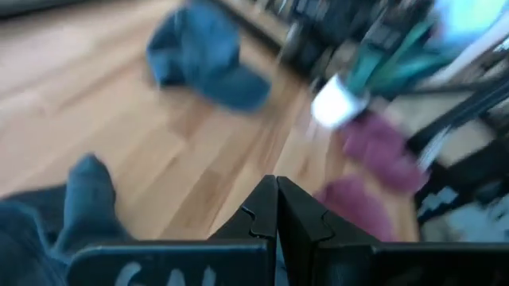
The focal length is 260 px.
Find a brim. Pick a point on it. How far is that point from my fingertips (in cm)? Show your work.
Where the fingertips would meet: pixel (280, 190), depth ≈ 11.0 cm
Brim: pixel (237, 90), depth ≈ 43.8 cm
Ahead = object depth - fingertip depth = 43.8 - 11.0 = 32.8 cm
Right of the fingertips ≈ -4.2 cm
Down from the fingertips ≈ -11.3 cm
Distance = √(ahead² + right² + down²) = √(32.8² + (-4.2)² + (-11.3)²) = 34.9 cm
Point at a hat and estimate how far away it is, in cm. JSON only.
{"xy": [212, 71], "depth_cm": 41.3}
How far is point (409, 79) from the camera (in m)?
0.479
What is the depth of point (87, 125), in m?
0.303
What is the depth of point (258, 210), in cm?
7.3
